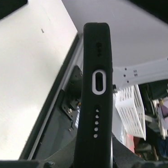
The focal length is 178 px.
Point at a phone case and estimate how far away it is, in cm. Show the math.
Location: (93, 110)
Endpoints: (81, 104), (112, 106)
Apparent size = √((112 − 81)² + (106 − 104)²) = 31 px
Actual size ≈ 1.2 cm
Depth = focal length × actual size / apparent size = 178 × 1.2 / 31 = 6.9 cm
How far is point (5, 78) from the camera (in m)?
0.353
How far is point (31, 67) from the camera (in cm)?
42.6
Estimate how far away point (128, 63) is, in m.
0.842
